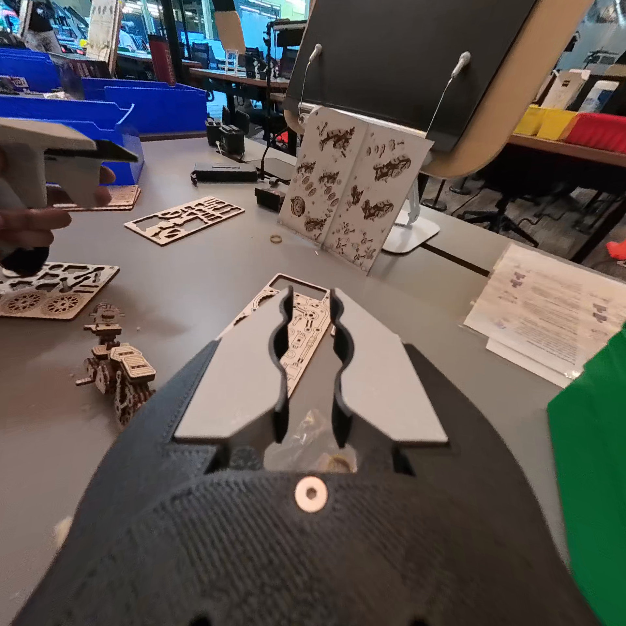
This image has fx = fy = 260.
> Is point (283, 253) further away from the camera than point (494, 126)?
yes
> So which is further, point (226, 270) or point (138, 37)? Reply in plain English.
Between point (226, 270) and point (138, 37), the greater distance from the camera belongs to point (138, 37).
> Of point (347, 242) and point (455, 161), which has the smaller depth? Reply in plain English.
Weighing point (347, 242) against point (455, 161) for camera distance, the nearer is point (455, 161).
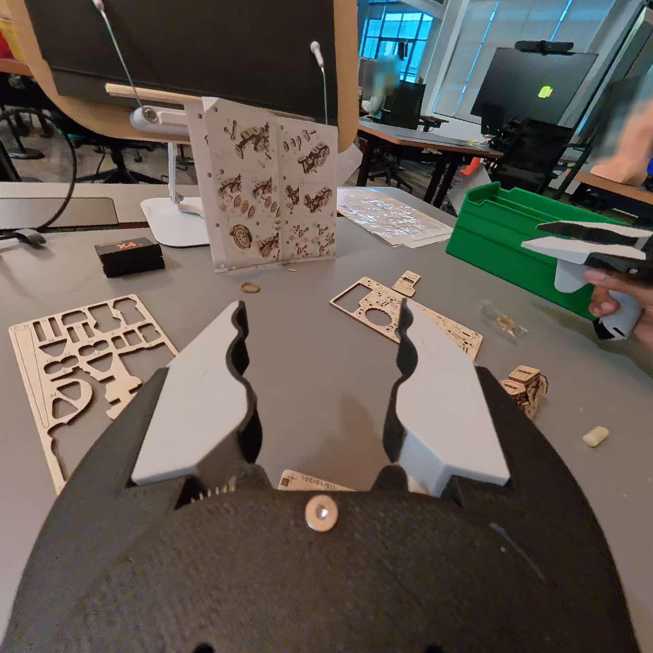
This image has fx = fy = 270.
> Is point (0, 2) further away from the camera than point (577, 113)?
no
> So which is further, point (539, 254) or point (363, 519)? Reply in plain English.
Between point (539, 254) and point (363, 519), the greater distance from the camera belongs to point (539, 254).
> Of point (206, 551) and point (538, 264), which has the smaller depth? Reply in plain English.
Weighing point (206, 551) against point (538, 264) for camera distance, the nearer is point (206, 551).
